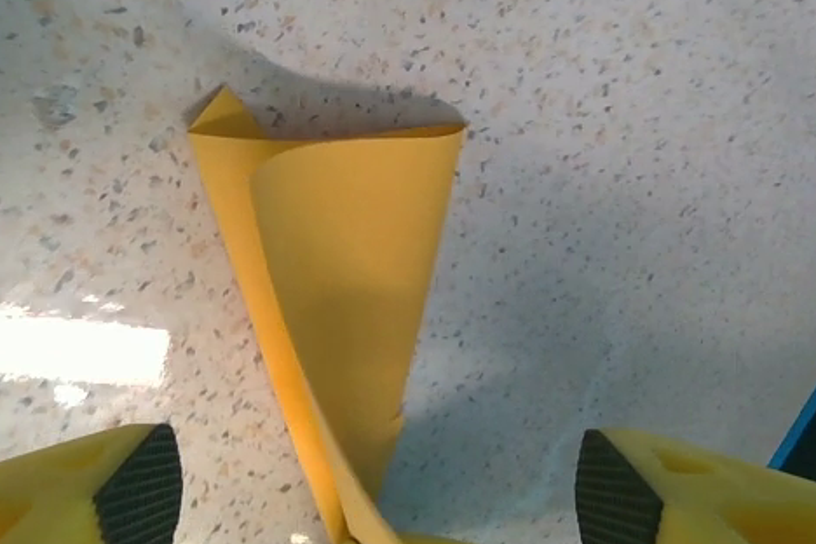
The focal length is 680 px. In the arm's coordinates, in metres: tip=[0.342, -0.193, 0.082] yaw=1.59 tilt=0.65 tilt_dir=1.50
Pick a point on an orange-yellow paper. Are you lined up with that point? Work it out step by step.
Orange-yellow paper: at (330, 224)
Spot straight below the gripper: (162, 224)
Gap right in the image ~ 0.037 m
Gap up in the image ~ -0.009 m
Image right, in the arm's axes = (cos(yaw), sin(yaw)) = (cos(1.59), sin(1.59)) = (-0.019, 1.000)
Image up, in the arm's axes = (-sin(yaw), cos(yaw)) = (-1.000, -0.019)
Move = gap right * image right + gap up * image up = 0.037 * (-0.019, 1.000) + (-0.009) * (-1.000, -0.019) = (0.008, 0.037) m
Target = tip + move = (0.342, -0.193) + (0.008, 0.037) = (0.350, -0.156) m
Distance to move = sqrt(0.008**2 + 0.037**2) = 0.038 m
Lined up (within 0.02 m)? 0.038 >= 0.02, so no
